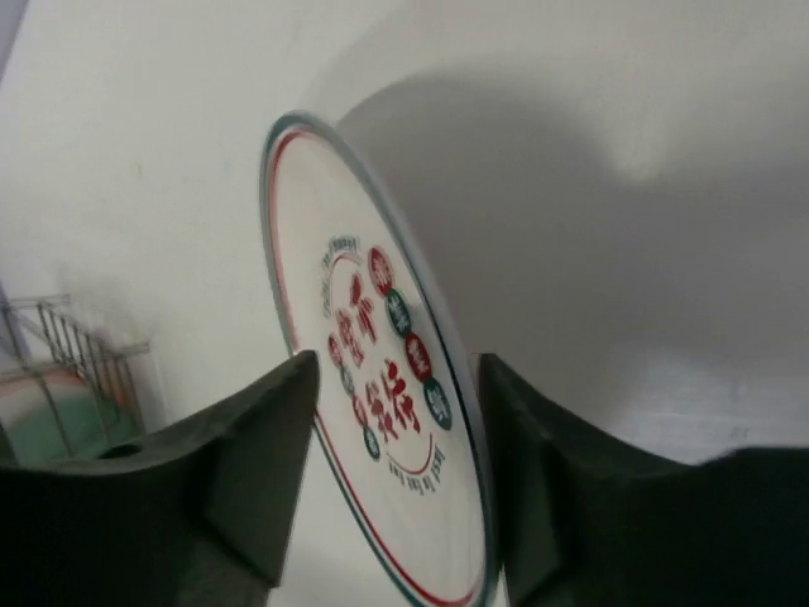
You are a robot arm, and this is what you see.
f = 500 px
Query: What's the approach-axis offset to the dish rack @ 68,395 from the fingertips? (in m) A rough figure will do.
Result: 0.14
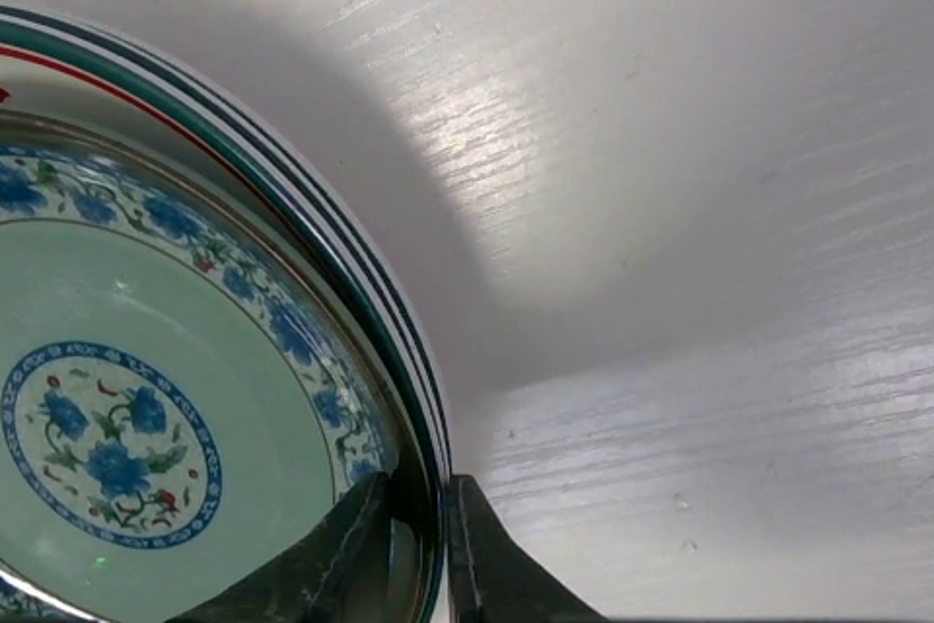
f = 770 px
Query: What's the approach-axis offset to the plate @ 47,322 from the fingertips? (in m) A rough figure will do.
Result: 0.03
